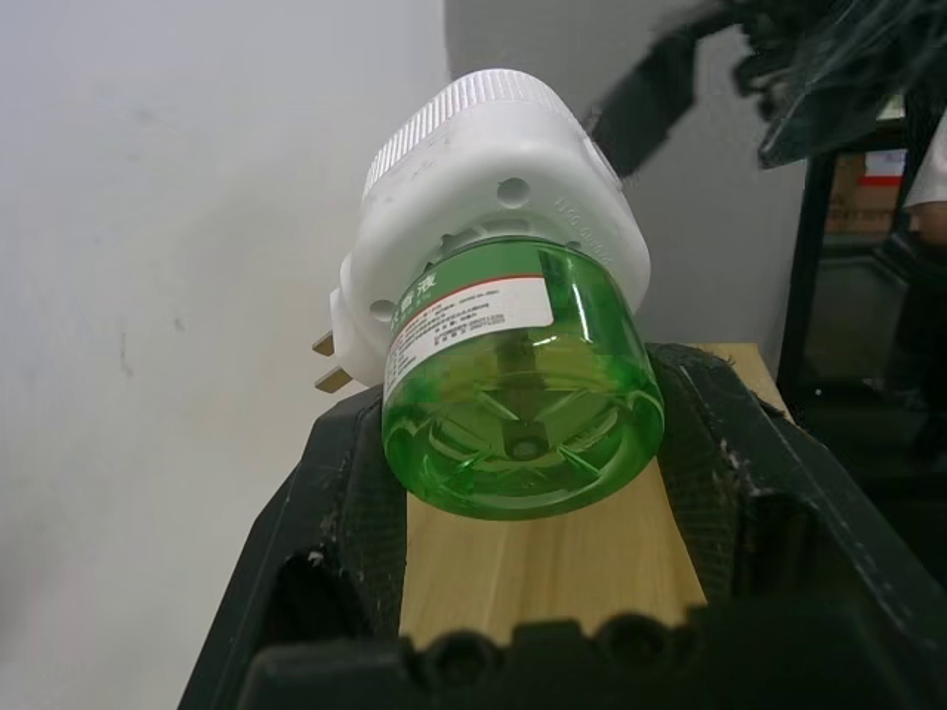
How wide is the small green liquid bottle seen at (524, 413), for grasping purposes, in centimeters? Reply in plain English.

Looks like 3.8 cm.

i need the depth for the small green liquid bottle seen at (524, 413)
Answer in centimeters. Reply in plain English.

It's 8.1 cm away.

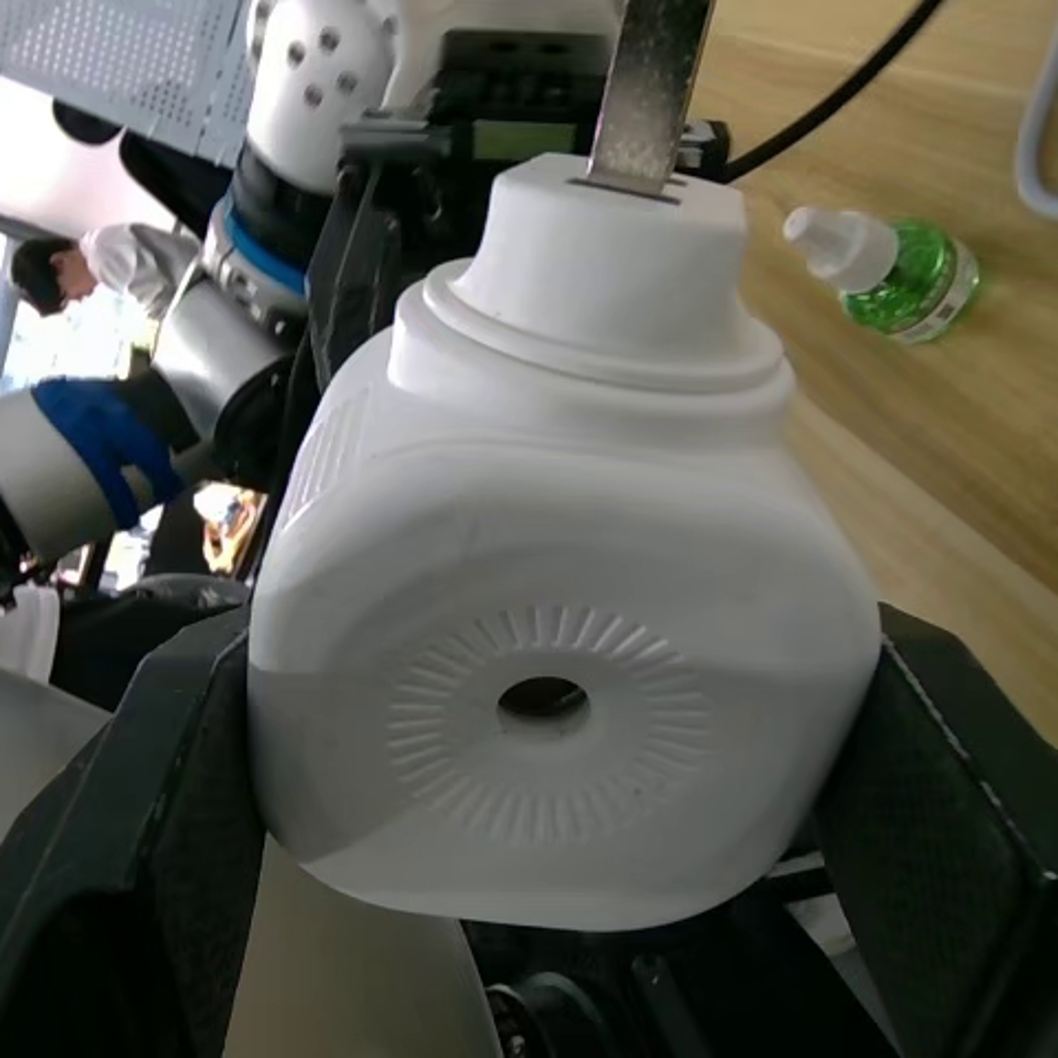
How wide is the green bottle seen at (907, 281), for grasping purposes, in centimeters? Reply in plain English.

Looks like 4.1 cm.

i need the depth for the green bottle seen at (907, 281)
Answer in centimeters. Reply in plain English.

It's 33.9 cm away.

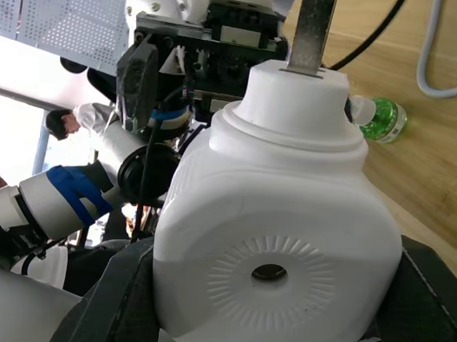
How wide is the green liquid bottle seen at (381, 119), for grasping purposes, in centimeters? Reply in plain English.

Looks like 5.8 cm.

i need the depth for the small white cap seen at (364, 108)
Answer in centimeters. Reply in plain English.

It's 34.9 cm away.

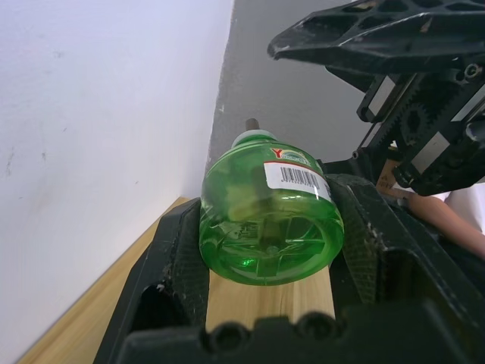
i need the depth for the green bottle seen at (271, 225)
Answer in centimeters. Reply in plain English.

It's 8.0 cm away.

